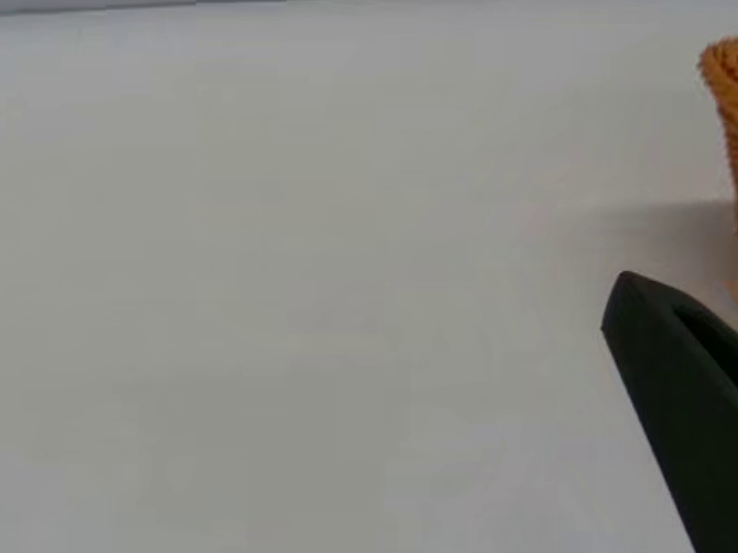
Is pixel [20, 490] farther from the camera than pixel [659, 143], or is it the other way around?
In terms of distance to the camera, between pixel [20, 490] and pixel [659, 143] the larger belongs to pixel [659, 143].
What distance separates pixel [678, 418] from the camera?
Pixel [678, 418] has a depth from the camera of 0.114 meters.
Does pixel [535, 531] appear closer to the camera than pixel [178, 208] in this picture? Answer yes or no.
yes
